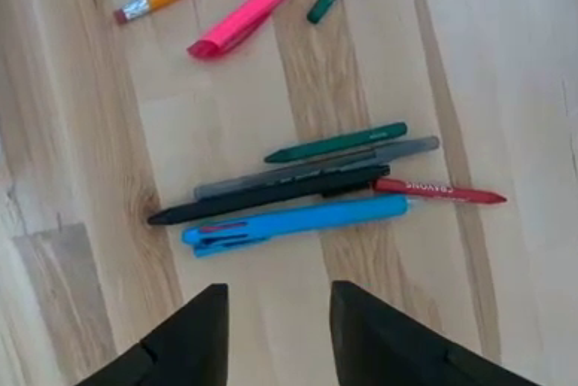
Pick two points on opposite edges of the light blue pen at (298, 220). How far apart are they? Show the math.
Real size ≈ 13.3 cm
Endpoints: (186, 244), (406, 198)
Apparent size = √((406 - 186)² + (244 - 198)²) = 225 px
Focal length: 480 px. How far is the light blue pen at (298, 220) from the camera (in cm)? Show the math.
Depth = focal length · real size / apparent size = 480 · 13.3 / 225 = 28.4 cm
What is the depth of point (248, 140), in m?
0.283
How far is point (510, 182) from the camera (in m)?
0.309
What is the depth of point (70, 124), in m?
0.269
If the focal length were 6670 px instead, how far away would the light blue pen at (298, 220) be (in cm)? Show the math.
Depth = focal length · real size / apparent size = 6670 · 13.3 / 225 = 394.3 cm
